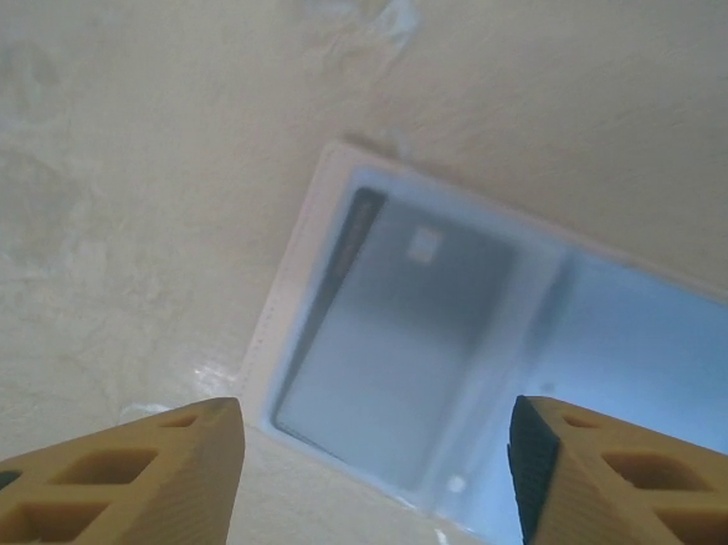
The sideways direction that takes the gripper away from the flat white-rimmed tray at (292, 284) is right.
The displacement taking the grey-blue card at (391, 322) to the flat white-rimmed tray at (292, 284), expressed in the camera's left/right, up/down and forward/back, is 3 centimetres left, 1 centimetre up and 1 centimetre forward.
